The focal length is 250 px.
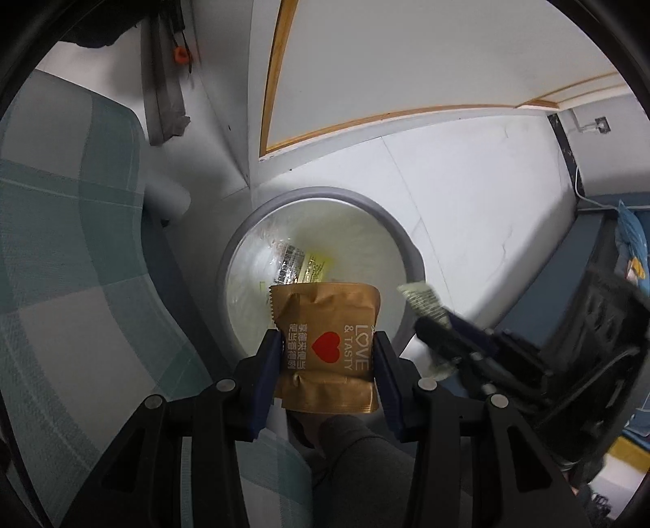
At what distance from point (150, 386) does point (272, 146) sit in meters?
0.30

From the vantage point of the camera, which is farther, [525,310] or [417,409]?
[525,310]

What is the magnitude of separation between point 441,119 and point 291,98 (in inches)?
16.48

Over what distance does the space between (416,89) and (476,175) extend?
342 mm

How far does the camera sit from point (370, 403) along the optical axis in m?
0.10

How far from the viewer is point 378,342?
105 mm

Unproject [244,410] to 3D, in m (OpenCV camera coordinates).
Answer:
(-0.024, 0.040, 0.066)

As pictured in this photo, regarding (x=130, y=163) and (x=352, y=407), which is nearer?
(x=352, y=407)

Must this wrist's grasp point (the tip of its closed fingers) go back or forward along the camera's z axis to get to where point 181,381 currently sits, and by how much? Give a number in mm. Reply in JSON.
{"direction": "forward", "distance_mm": 26}

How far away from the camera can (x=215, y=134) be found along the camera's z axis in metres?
0.37

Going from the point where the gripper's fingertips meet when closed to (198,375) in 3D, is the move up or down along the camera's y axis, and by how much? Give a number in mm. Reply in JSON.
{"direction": "down", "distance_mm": 53}

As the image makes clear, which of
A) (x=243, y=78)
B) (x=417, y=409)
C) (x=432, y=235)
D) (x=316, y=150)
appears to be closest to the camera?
(x=417, y=409)

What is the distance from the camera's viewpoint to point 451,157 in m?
0.47

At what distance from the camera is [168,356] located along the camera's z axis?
157 mm

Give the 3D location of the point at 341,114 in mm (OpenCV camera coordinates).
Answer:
(23, -213, 277)

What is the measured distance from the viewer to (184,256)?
37.0 cm

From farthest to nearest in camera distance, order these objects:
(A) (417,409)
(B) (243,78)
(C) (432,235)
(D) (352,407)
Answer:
(C) (432,235), (B) (243,78), (D) (352,407), (A) (417,409)

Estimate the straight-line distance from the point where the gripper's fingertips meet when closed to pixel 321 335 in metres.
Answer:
0.03

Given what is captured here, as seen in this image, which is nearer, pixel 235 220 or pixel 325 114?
pixel 325 114

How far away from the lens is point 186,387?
160 millimetres

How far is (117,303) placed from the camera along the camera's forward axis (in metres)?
0.12

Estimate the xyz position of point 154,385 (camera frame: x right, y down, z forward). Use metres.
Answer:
(-0.107, 0.068, 0.120)

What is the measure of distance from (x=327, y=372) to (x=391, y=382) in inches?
1.24

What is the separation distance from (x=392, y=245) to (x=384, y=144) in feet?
0.95

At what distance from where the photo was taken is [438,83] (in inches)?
10.11

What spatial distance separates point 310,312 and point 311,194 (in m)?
0.15

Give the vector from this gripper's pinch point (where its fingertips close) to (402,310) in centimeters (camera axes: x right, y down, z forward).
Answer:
(7.8, -0.2, 10.8)
